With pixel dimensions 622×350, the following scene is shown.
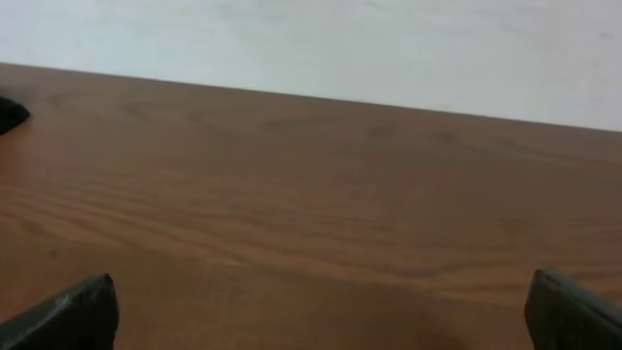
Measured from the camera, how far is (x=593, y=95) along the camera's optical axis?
0.537 m

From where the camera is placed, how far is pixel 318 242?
0.354 meters

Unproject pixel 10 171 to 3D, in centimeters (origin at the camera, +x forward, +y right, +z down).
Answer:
(41.9, -30.0, -0.4)

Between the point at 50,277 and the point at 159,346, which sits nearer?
the point at 159,346

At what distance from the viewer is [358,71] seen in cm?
57.4

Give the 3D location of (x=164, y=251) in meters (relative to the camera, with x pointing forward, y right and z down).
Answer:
(0.338, -0.116, 0.061)

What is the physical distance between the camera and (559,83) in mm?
537

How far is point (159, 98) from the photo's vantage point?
1.913 ft

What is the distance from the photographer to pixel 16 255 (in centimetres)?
32.7

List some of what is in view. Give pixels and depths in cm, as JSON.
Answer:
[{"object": "pale wall", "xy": [359, 1], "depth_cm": 52.6}]

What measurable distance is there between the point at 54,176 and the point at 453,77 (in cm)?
48.9

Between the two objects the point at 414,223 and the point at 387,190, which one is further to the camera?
the point at 387,190

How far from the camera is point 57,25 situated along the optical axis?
2.021 feet

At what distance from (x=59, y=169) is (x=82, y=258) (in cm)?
14.4

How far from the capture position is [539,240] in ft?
1.212

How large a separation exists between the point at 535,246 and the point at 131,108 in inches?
19.58

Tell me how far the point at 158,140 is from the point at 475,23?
41.6 centimetres

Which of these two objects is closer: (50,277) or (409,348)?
(409,348)
